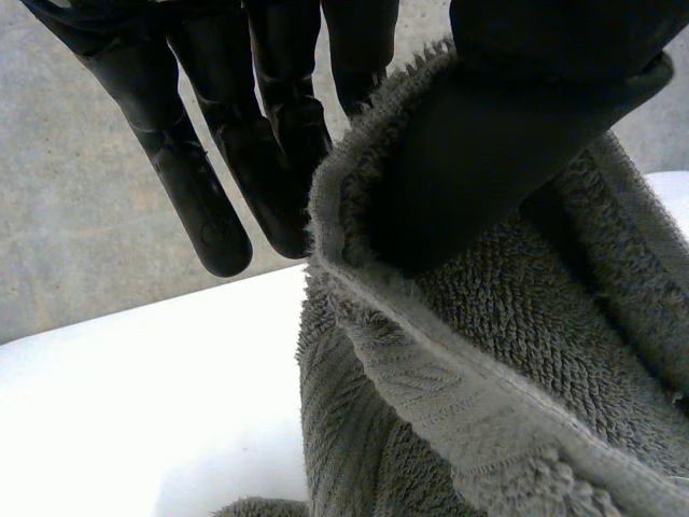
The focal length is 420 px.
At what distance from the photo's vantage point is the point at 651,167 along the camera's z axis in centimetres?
85.1

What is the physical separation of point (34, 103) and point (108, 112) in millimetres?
79

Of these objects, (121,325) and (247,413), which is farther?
(121,325)

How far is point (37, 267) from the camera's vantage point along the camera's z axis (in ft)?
1.829

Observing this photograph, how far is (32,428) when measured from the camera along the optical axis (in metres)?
0.375

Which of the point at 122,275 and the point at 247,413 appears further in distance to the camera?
the point at 122,275

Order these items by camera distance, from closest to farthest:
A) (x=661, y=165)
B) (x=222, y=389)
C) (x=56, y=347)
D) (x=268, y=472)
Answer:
(x=268, y=472)
(x=222, y=389)
(x=56, y=347)
(x=661, y=165)

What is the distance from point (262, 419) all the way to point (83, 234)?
0.391 m

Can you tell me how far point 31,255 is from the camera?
0.552 m

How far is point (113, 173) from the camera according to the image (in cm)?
55.8

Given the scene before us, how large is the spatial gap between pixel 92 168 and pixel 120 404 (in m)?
0.323

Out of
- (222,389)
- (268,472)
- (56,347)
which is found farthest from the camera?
(56,347)

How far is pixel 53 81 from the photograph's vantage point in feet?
1.680

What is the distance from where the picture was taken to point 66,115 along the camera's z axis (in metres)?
0.525

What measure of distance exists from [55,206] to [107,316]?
16.2 centimetres

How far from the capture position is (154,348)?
0.483 m

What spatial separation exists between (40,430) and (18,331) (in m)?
0.268

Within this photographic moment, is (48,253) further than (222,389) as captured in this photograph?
Yes

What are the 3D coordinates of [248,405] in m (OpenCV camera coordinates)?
(-0.086, 0.127, 0.374)

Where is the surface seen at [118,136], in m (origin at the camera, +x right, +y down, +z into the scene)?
(-0.296, -0.165, 0.549)

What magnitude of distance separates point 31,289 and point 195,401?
0.346 m

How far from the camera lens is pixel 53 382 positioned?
17.40 inches

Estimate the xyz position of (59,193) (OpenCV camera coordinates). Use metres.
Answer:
(-0.372, -0.090, 0.545)
